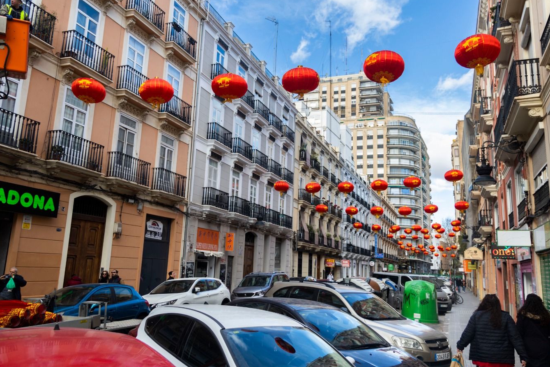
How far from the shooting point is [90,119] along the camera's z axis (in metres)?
17.0

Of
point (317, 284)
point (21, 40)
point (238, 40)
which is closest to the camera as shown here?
point (21, 40)

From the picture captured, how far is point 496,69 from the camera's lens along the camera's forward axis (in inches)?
760

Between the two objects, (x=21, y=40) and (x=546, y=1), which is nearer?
(x=21, y=40)

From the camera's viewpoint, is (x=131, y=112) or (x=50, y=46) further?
(x=131, y=112)

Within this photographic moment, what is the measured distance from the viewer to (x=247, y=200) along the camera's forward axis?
92.8 ft

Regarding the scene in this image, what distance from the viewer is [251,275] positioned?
20.3 m

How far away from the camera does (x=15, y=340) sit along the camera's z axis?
9.09ft

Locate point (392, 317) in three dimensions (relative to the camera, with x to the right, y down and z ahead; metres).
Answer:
(2.48, 2.83, 9.21)

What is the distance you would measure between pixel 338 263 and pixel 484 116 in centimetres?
2876

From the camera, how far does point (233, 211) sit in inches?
1032

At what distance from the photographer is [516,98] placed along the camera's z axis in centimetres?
1155

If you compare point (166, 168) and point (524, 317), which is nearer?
point (524, 317)

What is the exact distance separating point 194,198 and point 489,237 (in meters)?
18.5

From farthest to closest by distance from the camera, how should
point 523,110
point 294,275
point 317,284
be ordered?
point 294,275 > point 523,110 > point 317,284

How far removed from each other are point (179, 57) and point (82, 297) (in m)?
15.1

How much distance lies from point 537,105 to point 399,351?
8242 mm

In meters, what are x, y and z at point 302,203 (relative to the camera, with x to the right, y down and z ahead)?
(2.37, 1.78, 37.84)

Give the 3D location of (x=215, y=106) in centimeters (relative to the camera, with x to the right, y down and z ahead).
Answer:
(-360, -462, 2583)

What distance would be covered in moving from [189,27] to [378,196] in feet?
175

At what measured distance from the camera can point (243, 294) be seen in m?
18.4

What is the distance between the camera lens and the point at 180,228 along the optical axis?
2207cm

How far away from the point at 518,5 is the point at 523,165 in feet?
17.1
